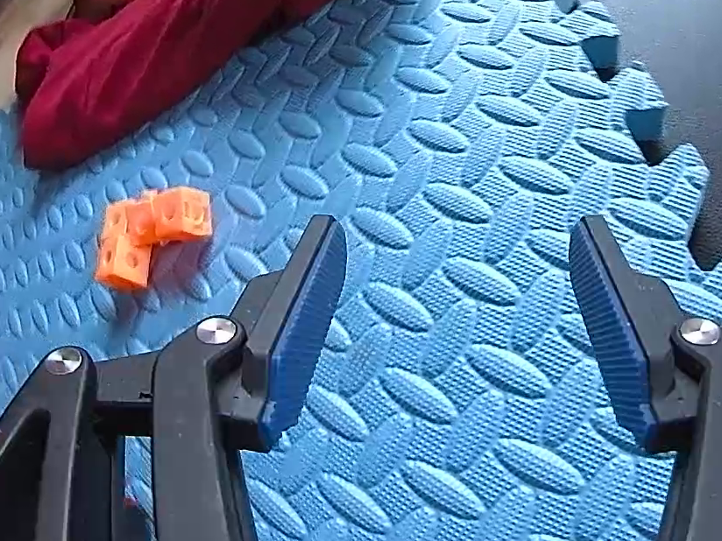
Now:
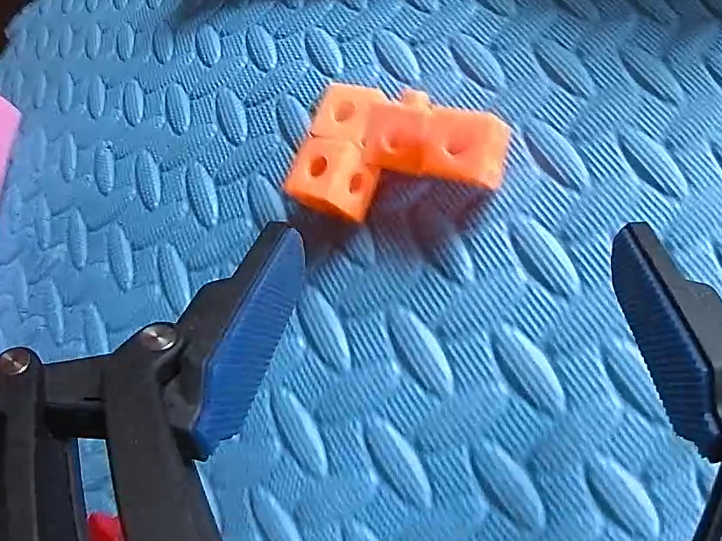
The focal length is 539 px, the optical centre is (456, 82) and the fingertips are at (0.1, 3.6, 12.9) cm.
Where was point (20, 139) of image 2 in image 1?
out of view
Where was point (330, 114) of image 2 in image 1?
[110, 223]
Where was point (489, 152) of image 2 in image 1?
[184, 210]
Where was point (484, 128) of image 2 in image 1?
[178, 196]
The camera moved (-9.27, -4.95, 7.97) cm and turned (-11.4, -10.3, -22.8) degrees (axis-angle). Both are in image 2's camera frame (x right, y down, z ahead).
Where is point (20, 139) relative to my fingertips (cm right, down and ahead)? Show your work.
In image 1: out of view, so can't triangulate
Depth by eye ≈ 22.6 cm
Right of the camera ≈ -24.3 cm
Down from the camera ≈ 3.2 cm
Offset = (right, down, depth) − fingertips = (-24.3, 3.2, 22.6) − (0.1, 3.6, 12.9) = (-24.4, -0.4, 9.7) cm
Would closing now pinch that exact spot? no
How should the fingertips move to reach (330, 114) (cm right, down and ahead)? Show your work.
In image 1: (110, 223)
Lens distortion: large, but it mostly cancels out here
Corrected for the turn = (110, 223) rotated by (11.4, 10.3, 22.8) degrees = (230, -4)
Disparity in y = -4 − 114 = -118 px
Pixels from centre = -4 − 82 = -86 px
Depth = (focal length × move down − pixels from centre × move ahead) / disparity = (539 × (-4.95) − (-86) × 7.97) / (-118) = (-2668.05 − (-685.42)) / (-118) = -1982.63 / (-118) = 16.8 cm
Right of the camera = (x − centre x) × depth / focal length = (330 − 456) × 16.8 / 539 = -3.9 cm
Down from the camera = (y − centre y) × depth / focal length = (114 − 82) × 16.8 / 539 = 1.0 cm
Offset = (right, down, depth) − fingertips = (-3.9, 1.0, 16.8) − (0.1, 3.6, 12.9) = (-4.0, -2.6, 3.9) cm
Would closing now pinch that exact spot? no
